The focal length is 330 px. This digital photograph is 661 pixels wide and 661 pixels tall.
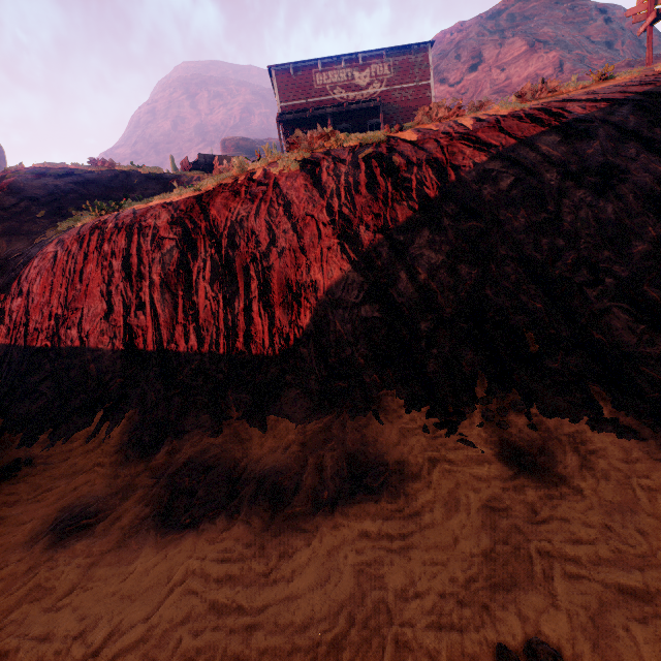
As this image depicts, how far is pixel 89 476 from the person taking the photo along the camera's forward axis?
16.0ft

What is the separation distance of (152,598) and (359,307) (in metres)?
4.59

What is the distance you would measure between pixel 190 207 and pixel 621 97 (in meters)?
9.61

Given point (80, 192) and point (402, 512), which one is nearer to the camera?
point (402, 512)

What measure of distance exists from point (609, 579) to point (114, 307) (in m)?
8.39

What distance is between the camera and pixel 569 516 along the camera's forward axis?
3029 millimetres

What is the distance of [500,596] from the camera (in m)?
2.48

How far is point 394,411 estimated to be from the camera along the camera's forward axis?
15.8 ft

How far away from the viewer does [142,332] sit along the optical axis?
22.2 feet

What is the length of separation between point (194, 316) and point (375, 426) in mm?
4167

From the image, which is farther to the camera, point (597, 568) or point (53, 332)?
point (53, 332)

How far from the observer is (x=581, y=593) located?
2.40m

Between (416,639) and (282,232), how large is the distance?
6.09m

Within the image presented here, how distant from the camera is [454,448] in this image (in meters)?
4.07

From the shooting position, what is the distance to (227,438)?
511 centimetres

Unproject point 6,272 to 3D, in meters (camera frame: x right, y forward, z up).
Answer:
(-9.36, 9.55, 1.69)

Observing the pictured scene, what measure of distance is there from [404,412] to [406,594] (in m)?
2.35

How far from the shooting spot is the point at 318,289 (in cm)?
611

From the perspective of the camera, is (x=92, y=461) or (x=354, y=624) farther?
(x=92, y=461)

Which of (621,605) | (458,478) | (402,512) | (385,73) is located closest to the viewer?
(621,605)

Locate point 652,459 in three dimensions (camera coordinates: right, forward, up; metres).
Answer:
(3.38, 3.47, -1.35)

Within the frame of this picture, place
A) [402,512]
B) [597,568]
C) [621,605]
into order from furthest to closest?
[402,512], [597,568], [621,605]

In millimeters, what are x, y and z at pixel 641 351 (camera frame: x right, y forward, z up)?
(4247, 4508, -289)
